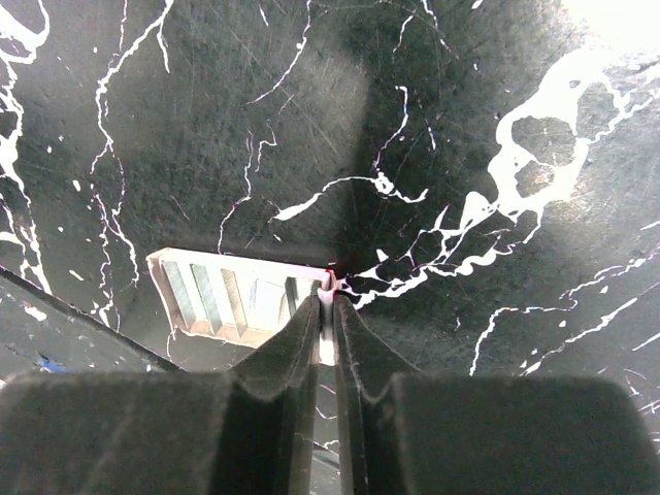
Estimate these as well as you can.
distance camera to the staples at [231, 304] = 163 millimetres
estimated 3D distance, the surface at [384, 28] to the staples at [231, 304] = 114 millimetres
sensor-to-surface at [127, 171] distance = 145 millimetres
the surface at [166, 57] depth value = 116 millimetres
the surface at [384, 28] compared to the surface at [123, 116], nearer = the surface at [384, 28]
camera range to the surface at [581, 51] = 88 millimetres
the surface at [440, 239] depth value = 125 millimetres
